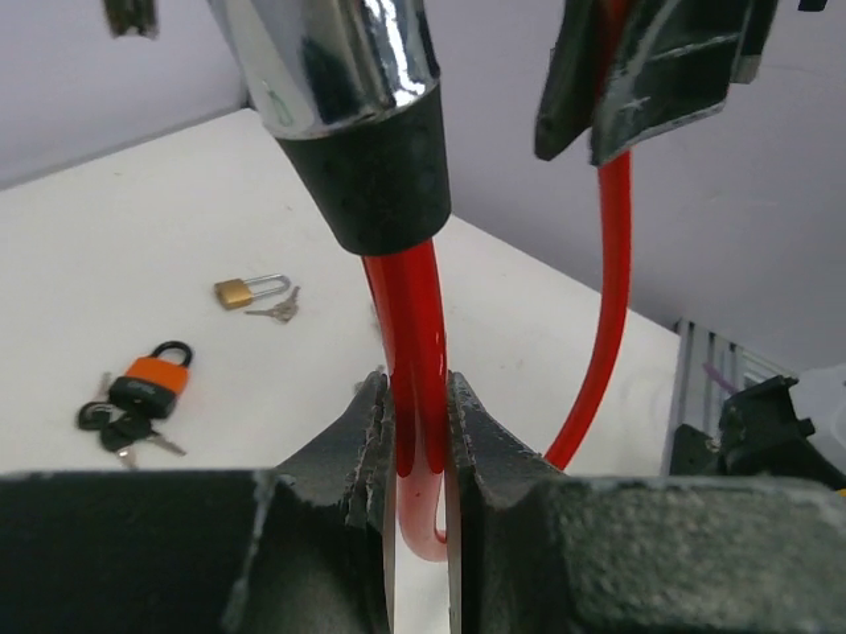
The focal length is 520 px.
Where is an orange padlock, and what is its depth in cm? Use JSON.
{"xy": [148, 390], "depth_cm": 38.3}
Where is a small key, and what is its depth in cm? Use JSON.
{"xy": [134, 425], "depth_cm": 37.7}
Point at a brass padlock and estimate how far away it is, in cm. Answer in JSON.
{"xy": [235, 293], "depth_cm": 49.2}
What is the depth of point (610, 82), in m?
0.146
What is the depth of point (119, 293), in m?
0.467
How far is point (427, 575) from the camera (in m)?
0.369
